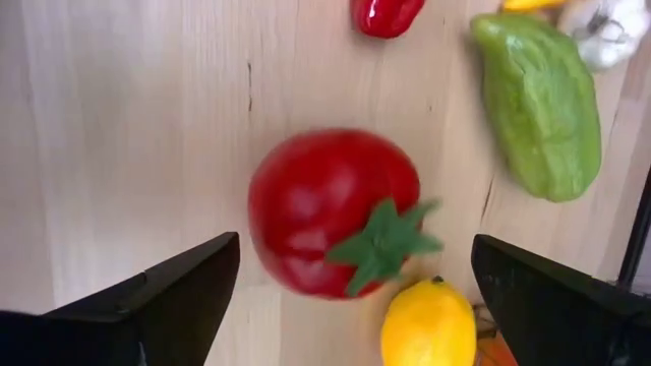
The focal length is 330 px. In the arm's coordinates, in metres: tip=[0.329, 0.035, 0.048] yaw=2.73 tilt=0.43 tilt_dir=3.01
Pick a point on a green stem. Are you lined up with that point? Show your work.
Green stem: pixel (381, 242)
Spot straight below the gripper: (352, 238)
Offset right in the picture ≈ 0.011 m
Offset up in the picture ≈ -0.002 m
Picture right, in the arm's axes = (cos(yaw), sin(yaw)) = (cos(2.73), sin(2.73)) = (-0.916, 0.400)
Picture up, in the arm's axes = (-sin(yaw), cos(yaw)) = (-0.400, -0.916)
Move = offset right × picture right + offset up × picture up = 0.011 × (-0.916, 0.400) + (-0.002) × (-0.400, -0.916) = (-0.009, 0.006) m
New position = tip + move = (0.329, 0.035) + (-0.009, 0.006) = (0.320, 0.041) m
Length of the move = √((-0.009)² + 0.006²) = 0.011 m
Lined up (within 0.02 m)? 0.011 < 0.02, so yes
